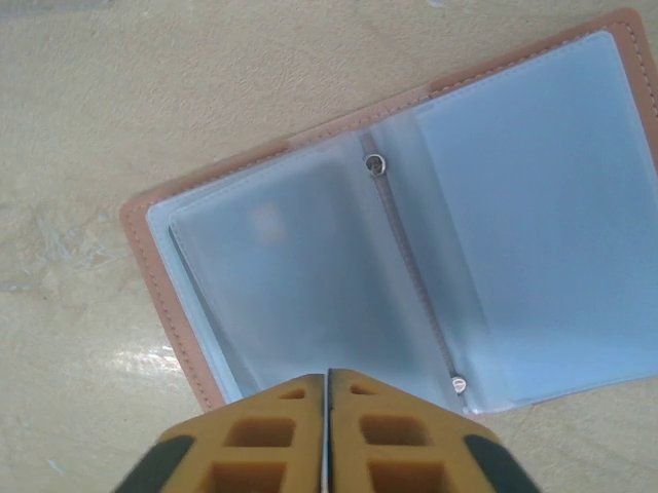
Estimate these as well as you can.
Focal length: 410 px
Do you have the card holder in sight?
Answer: Yes
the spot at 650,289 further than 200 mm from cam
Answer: No
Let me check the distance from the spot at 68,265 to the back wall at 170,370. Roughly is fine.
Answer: I'd need a view that shows the back wall, and this one doesn't.
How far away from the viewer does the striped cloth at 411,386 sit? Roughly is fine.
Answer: This photo doesn't show any striped cloth.
